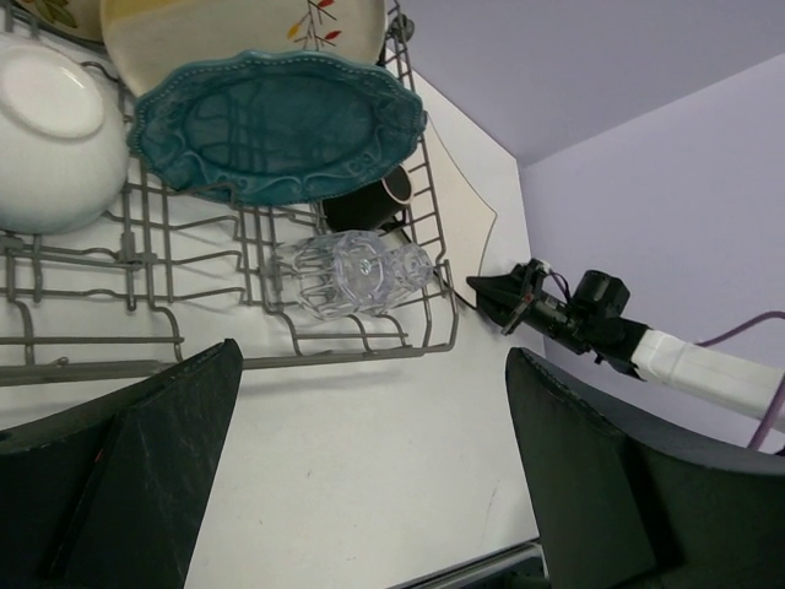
Which lateral direction should the end effector move to line up with the dish rack at (111,300)?
Answer:
Left
can you tell me if the teal plate at (282,128) is down or up from the dish rack at (111,300) in the picture?
Answer:
Up
Along the gripper's pointing axis, does a displacement of 20 cm leave the fingertips short of the plane level with the teal plate at (282,128)? Return a boolean.
Answer:
True
Would moving right or moving left take the gripper away from the teal plate at (282,128)?
Answer:
Right
